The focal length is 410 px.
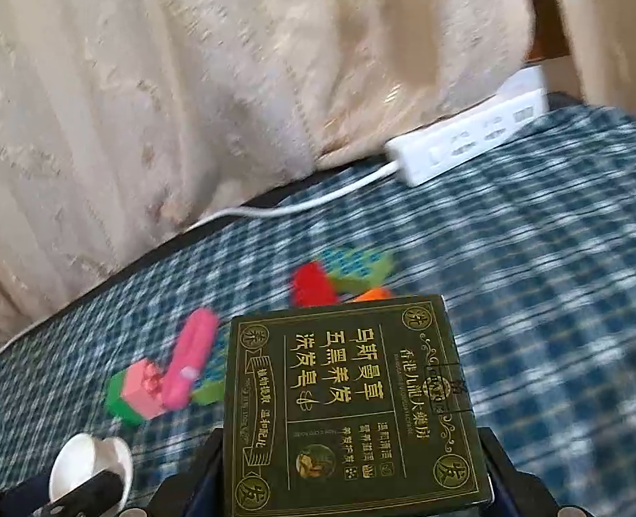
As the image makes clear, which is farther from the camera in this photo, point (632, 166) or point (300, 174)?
point (300, 174)

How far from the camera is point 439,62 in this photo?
32.4 cm

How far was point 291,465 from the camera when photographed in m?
0.084

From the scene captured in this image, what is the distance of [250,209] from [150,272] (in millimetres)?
156

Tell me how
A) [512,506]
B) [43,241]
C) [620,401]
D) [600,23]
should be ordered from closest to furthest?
[512,506]
[620,401]
[600,23]
[43,241]

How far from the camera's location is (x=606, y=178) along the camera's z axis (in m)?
0.279

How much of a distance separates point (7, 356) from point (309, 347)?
0.726 metres

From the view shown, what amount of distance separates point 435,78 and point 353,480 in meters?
0.343

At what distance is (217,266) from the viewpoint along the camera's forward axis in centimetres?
42.7

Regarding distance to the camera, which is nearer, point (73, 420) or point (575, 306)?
point (575, 306)

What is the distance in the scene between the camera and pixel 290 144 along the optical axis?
42.6 centimetres

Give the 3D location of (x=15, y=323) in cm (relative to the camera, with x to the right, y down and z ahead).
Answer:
(-55.5, 9.0, 60.0)

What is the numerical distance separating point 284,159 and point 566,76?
1.224ft

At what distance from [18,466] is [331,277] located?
1.263 feet

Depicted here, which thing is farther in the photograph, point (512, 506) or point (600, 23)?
point (600, 23)

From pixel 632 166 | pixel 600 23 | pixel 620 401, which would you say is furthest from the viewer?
pixel 600 23

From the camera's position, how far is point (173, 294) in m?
0.420

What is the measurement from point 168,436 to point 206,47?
32.6cm

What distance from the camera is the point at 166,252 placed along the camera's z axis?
1.725 ft

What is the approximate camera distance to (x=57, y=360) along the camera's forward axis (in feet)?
1.470

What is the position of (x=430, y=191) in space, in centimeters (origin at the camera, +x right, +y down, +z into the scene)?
(10.1, -6.4, 36.8)

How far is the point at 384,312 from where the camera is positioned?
116 mm

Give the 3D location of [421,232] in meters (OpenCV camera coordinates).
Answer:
(0.081, -0.021, 0.321)
